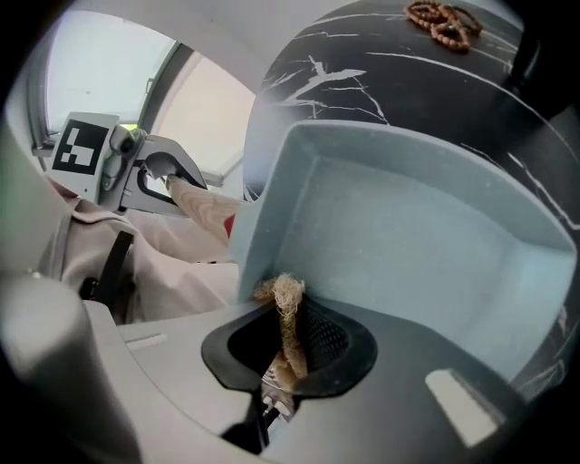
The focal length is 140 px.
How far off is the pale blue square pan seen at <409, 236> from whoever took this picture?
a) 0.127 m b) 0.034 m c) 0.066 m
c) 0.066 m
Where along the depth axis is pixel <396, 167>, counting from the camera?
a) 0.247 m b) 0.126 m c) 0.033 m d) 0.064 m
d) 0.064 m
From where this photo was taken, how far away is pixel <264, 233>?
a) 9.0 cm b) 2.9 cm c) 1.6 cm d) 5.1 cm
a) 9.0 cm
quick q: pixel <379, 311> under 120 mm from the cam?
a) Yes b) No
a) Yes
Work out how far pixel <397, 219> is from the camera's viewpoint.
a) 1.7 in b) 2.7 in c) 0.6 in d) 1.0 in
b) 2.7 in
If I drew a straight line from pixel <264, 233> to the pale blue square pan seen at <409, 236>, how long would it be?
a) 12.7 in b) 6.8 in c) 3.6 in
c) 3.6 in
